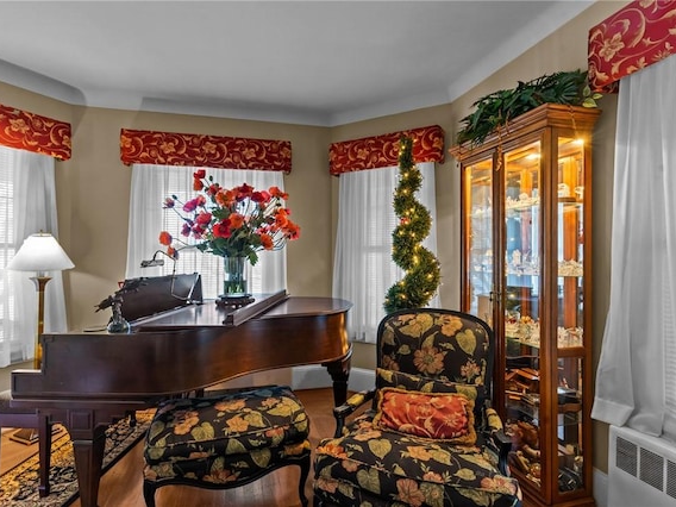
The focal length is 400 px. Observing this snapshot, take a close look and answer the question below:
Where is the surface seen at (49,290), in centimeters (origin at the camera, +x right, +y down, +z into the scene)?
(-242, 31, 328)

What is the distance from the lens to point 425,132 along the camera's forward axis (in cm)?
354

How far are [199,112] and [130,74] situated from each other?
701mm

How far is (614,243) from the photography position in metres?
1.99

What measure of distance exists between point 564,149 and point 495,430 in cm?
148

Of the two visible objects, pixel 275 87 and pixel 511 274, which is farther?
pixel 275 87

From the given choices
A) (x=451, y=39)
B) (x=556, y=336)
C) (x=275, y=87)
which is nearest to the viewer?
(x=556, y=336)

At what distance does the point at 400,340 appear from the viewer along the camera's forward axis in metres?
2.31

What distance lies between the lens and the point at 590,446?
2127 millimetres

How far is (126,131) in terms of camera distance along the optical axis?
3518mm

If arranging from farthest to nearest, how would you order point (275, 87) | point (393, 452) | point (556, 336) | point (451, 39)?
point (275, 87), point (451, 39), point (556, 336), point (393, 452)

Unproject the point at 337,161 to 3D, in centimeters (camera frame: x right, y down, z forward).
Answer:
(-1, -92, 399)

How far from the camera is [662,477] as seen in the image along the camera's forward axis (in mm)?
1748

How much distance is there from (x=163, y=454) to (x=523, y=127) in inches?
96.3

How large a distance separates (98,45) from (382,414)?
9.94 ft

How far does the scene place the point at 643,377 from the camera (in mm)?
1884

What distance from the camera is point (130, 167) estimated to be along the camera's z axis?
3.61 m

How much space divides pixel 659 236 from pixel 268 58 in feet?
8.64

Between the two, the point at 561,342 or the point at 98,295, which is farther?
the point at 98,295

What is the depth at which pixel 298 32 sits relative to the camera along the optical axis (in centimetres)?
260

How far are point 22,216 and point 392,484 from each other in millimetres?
3400

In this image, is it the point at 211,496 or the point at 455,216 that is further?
the point at 455,216

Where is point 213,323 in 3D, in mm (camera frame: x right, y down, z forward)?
(-609, 340, 1929)
